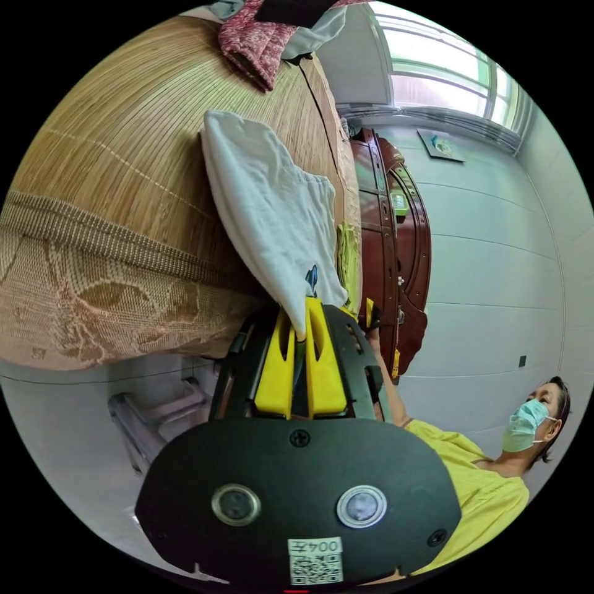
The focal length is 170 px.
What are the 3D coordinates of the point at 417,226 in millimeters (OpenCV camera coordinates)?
(1178, -777, 1421)

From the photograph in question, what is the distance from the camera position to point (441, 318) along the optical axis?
1.370 meters

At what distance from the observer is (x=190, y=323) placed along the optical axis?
144mm

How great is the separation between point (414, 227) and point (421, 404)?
1.810m

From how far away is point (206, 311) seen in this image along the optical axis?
156mm

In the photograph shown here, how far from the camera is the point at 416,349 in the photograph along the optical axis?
4.401ft

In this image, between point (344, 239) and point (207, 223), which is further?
point (344, 239)

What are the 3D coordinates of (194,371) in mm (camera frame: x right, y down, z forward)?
(-611, 391, 842)

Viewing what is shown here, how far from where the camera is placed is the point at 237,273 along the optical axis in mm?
183

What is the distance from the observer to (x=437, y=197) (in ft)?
4.655

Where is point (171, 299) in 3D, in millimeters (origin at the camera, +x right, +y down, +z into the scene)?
(-105, -3, 117)

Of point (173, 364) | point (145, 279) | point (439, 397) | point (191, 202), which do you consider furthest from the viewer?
point (439, 397)

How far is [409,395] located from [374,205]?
187.6 centimetres

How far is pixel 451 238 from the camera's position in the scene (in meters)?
1.359

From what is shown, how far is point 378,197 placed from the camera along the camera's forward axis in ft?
4.537

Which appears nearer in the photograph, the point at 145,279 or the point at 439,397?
the point at 145,279

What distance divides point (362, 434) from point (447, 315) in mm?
1923

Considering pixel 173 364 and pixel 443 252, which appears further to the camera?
pixel 443 252

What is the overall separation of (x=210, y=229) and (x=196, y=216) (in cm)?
2.0

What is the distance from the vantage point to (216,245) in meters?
0.151

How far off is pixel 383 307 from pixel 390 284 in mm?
199

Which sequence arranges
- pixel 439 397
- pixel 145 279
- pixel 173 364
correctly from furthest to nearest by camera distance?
pixel 439 397 > pixel 173 364 > pixel 145 279

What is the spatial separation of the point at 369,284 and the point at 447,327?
98.2 cm
